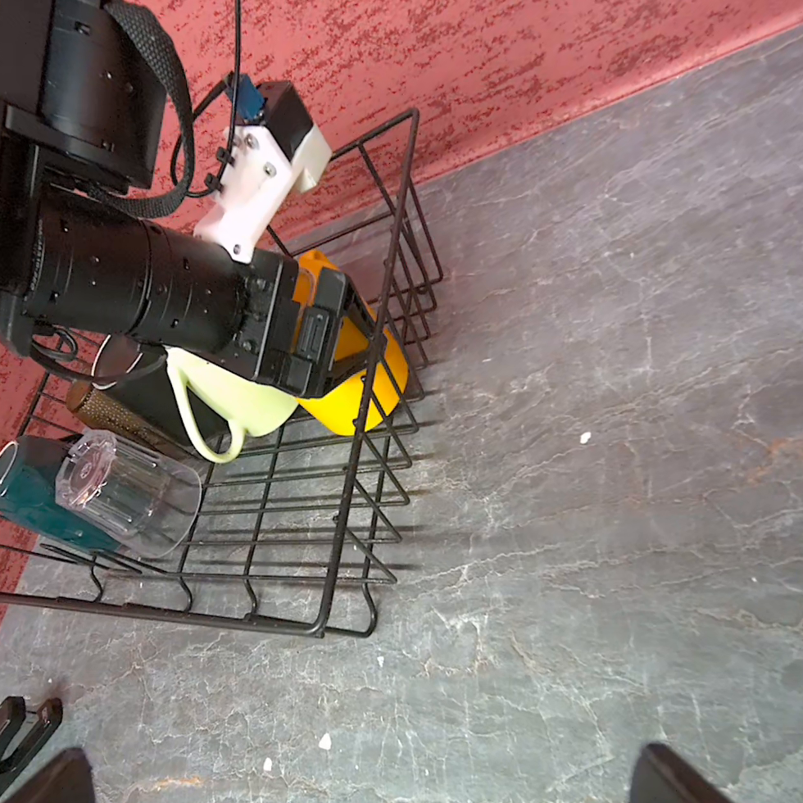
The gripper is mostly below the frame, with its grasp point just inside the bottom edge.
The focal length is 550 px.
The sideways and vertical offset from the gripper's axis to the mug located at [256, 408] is 82 mm to the left and 71 mm down.
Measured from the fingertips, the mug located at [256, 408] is 374 mm away.
